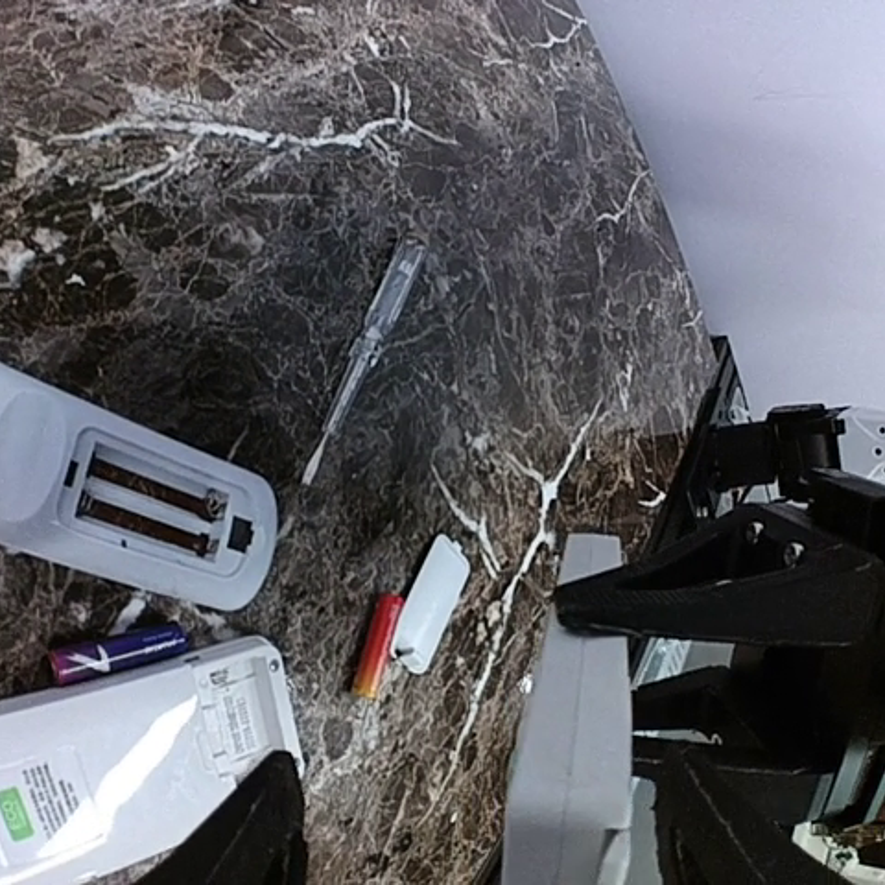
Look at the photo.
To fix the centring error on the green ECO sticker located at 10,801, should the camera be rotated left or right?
left

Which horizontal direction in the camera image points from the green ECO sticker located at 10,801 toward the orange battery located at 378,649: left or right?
right

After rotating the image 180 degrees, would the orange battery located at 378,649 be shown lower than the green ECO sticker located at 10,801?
yes

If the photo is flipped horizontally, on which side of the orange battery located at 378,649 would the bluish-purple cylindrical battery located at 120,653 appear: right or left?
right

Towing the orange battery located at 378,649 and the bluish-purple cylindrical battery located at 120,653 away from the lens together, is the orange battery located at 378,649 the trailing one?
no

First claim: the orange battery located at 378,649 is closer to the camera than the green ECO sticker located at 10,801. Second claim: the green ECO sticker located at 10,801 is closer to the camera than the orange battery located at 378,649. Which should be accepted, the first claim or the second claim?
the second claim

